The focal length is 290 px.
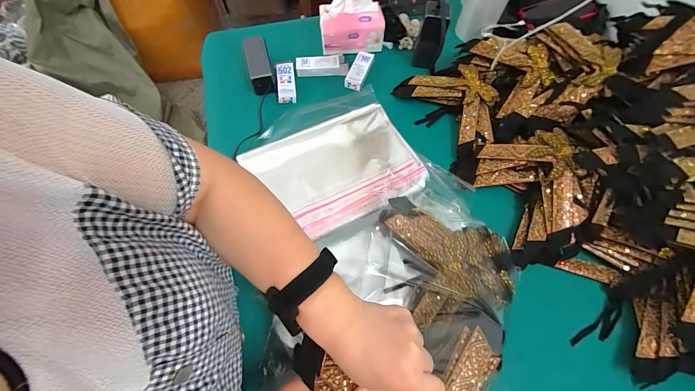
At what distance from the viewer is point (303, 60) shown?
0.676 m

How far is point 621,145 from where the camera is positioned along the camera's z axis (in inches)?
18.92

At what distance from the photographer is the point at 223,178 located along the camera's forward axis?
0.910 feet

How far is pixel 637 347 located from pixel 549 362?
0.413ft

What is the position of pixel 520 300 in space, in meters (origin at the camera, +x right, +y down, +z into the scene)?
(0.296, 0.181, 0.504)

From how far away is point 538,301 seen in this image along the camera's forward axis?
1.640ft

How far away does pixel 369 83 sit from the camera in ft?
2.213

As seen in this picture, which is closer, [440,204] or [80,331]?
[80,331]

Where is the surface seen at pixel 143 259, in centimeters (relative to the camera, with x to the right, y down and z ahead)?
(-14.0, 4.4, 20.2)

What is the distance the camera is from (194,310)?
225 mm

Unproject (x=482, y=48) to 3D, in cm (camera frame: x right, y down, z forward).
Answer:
(28.5, -30.8, 61.9)

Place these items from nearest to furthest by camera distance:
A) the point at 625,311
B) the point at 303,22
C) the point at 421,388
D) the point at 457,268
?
the point at 421,388 → the point at 457,268 → the point at 625,311 → the point at 303,22

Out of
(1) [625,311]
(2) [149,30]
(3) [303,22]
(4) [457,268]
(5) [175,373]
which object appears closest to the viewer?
(5) [175,373]

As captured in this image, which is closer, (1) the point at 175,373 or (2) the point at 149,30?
(1) the point at 175,373

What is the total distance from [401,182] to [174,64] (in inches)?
57.65

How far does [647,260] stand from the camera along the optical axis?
1.560 ft

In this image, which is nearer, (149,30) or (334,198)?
(334,198)

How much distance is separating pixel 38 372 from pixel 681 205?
738 mm

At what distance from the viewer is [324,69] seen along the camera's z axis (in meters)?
0.680

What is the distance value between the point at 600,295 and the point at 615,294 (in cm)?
2.4

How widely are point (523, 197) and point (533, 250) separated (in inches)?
3.93

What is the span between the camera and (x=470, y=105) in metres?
0.604

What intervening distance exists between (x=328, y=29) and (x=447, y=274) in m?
0.582
